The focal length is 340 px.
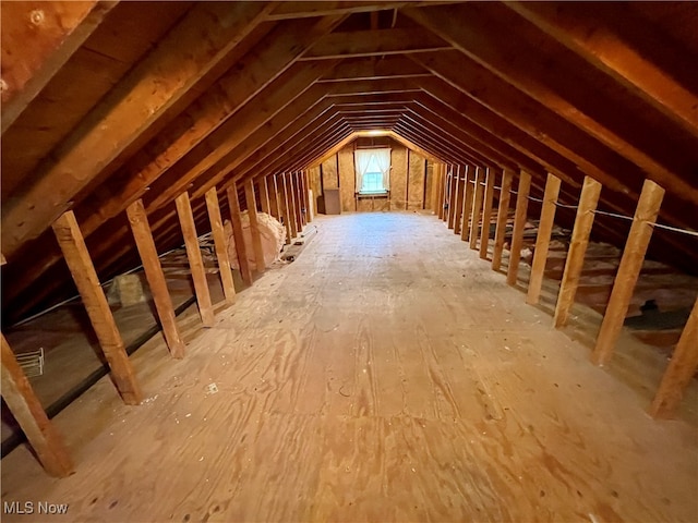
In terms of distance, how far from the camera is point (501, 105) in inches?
84.4

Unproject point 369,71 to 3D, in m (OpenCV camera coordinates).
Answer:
(0.15, -1.46, 2.59)

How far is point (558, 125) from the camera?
82.4 inches

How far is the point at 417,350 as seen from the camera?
2.50 m

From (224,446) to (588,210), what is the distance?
2.76 metres

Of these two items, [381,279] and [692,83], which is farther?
[381,279]

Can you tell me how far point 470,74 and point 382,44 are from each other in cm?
60

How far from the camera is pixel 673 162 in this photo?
1663mm

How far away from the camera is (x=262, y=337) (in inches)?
110

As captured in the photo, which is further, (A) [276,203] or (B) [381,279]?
(A) [276,203]

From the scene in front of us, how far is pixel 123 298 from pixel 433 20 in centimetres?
372

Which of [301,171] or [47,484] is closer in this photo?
[47,484]

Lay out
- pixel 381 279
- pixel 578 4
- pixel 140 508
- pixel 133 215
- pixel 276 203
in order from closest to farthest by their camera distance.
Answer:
pixel 578 4 < pixel 140 508 < pixel 133 215 < pixel 381 279 < pixel 276 203

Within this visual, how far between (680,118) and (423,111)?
289cm

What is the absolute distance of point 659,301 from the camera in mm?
3111

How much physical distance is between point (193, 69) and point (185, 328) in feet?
7.69

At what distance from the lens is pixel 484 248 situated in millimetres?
4688

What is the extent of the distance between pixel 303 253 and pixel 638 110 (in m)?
4.39

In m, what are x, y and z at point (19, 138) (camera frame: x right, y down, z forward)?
(-1.14, -0.42, 1.17)

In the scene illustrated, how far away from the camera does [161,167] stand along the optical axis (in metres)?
1.85

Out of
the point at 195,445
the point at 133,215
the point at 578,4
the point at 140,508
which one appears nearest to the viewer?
the point at 578,4

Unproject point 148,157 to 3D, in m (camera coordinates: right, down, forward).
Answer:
(-1.09, -0.57, 1.84)

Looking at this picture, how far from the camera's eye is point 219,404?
2.01 metres
